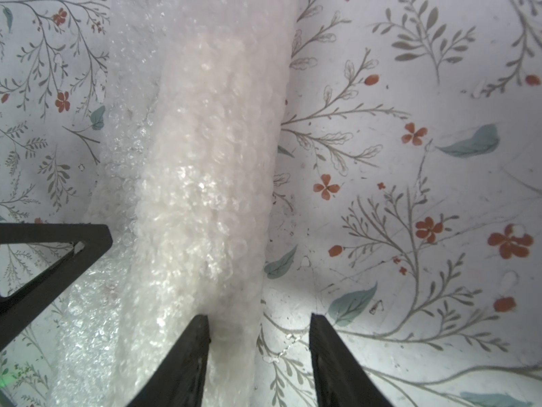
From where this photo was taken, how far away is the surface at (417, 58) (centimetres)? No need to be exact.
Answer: 13
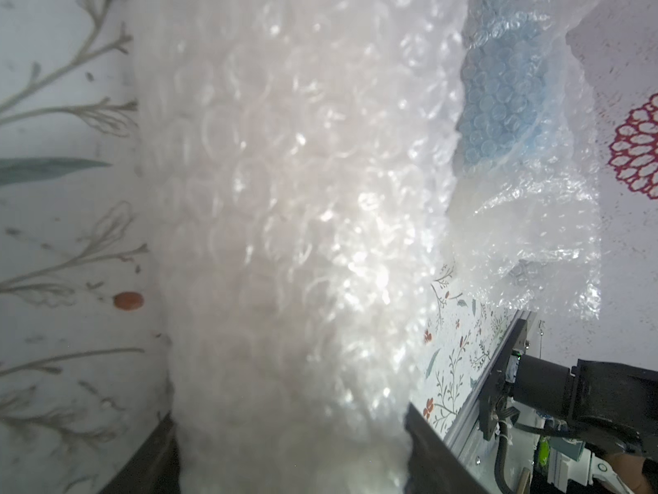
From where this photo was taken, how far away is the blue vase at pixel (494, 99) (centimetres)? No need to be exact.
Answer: 20
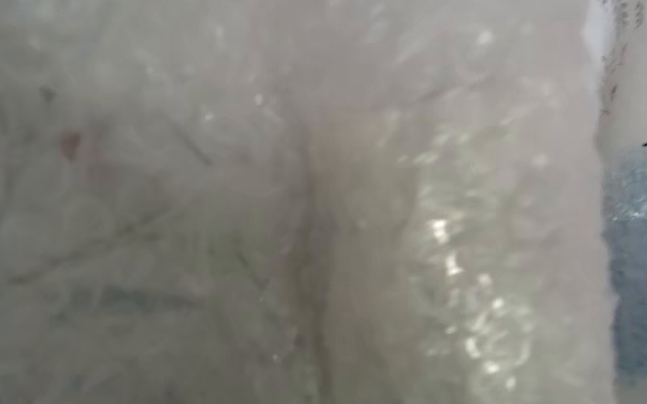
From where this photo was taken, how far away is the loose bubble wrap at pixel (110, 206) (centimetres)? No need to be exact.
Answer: 7
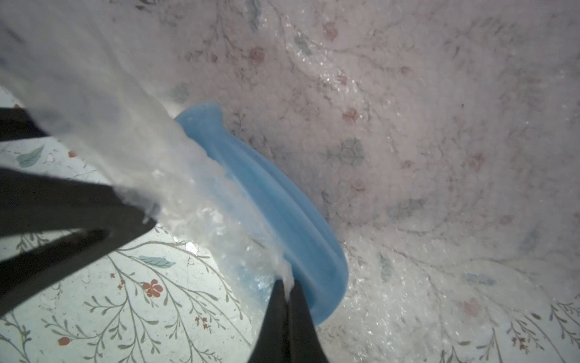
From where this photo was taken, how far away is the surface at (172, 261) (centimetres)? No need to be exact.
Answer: 16
